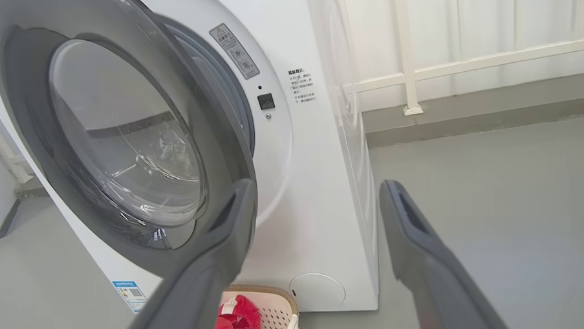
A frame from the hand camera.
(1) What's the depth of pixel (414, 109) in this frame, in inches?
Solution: About 42.7 in.
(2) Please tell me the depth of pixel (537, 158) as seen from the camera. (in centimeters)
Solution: About 84.5 cm.
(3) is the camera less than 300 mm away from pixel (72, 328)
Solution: No.
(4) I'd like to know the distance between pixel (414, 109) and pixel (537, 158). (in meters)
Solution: About 0.390 m.
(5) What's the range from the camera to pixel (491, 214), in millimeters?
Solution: About 721 mm.
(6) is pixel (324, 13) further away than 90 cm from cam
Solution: No.
